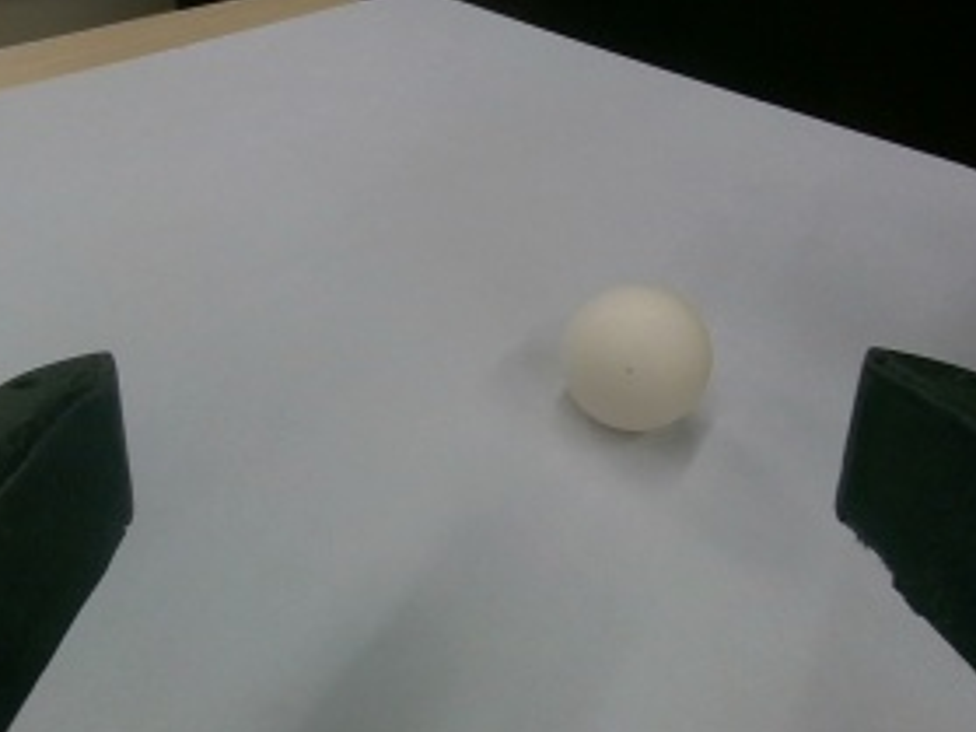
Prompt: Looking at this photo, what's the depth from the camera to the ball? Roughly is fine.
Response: 19 cm.

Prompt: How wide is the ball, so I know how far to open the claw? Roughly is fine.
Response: 4 cm.

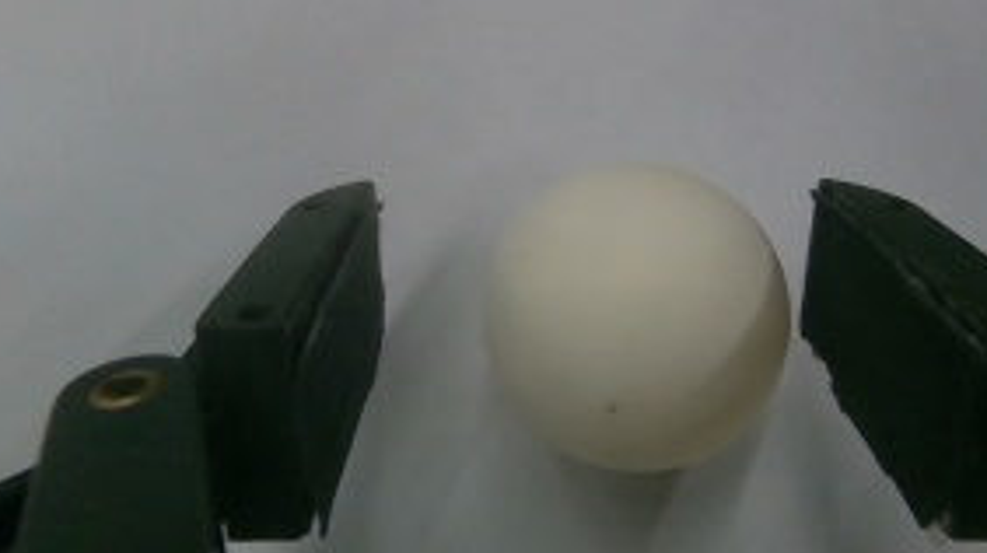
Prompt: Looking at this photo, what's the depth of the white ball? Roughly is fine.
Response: 9 cm.

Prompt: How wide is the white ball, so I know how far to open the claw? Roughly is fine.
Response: 4 cm.

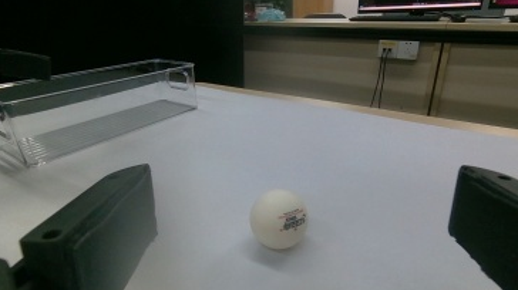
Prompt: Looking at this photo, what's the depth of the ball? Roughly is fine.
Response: 20 cm.

